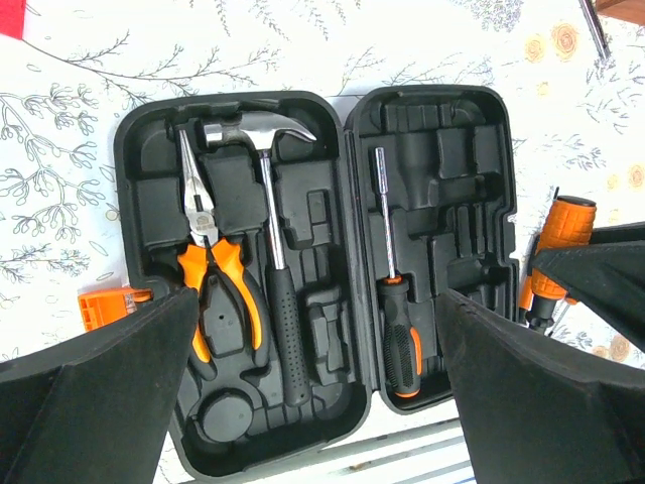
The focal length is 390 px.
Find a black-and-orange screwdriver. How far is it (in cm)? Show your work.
Pixel: (401, 342)
Opposite edges: (381, 147), (407, 398)
Size in the image = sqrt((407 - 381)^2 + (398 - 147)^2) = 252 px
Physical size ≈ 19.7 cm
Depth = focal length * physical size / size in the image = 390 * 19.7 / 252 = 30.5 cm
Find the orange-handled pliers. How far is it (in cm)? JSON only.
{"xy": [212, 252], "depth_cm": 25.2}
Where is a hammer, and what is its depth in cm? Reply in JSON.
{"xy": [256, 130], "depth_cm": 25.3}
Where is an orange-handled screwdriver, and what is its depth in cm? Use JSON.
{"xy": [571, 214], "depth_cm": 22.9}
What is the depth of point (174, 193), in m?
0.239
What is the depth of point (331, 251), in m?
0.292
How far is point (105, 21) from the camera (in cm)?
23.6
